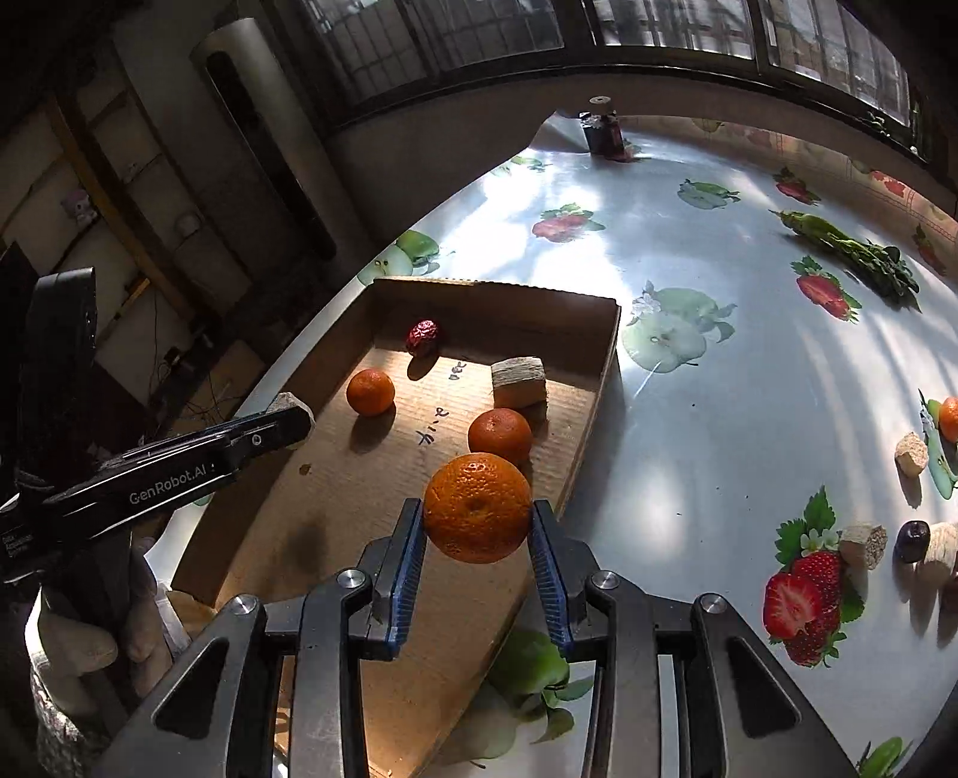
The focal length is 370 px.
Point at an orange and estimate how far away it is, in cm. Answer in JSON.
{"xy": [477, 503], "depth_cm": 10.4}
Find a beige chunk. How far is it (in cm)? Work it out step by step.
Location: (520, 376)
Endpoints: (492, 385), (545, 380)
Apparent size = √((545 - 492)² + (385 - 380)²) = 53 px
True size ≈ 2.9 cm
Depth = focal length × true size / apparent size = 370 × 2.9 / 53 = 20.2 cm
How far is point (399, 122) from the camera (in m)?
1.202
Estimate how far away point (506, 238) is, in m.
0.340
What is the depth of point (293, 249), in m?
1.604
